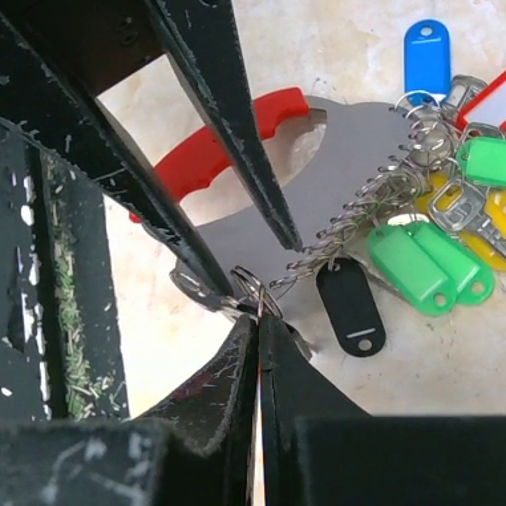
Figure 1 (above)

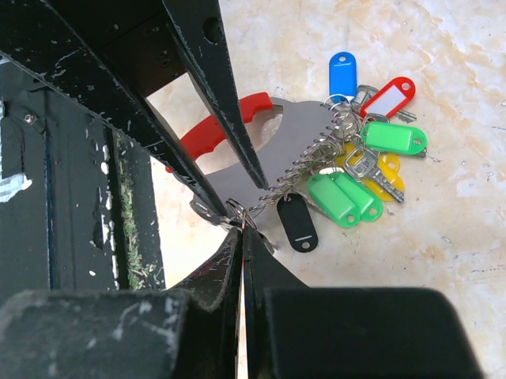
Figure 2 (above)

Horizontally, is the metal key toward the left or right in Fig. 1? right
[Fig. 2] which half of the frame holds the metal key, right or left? right
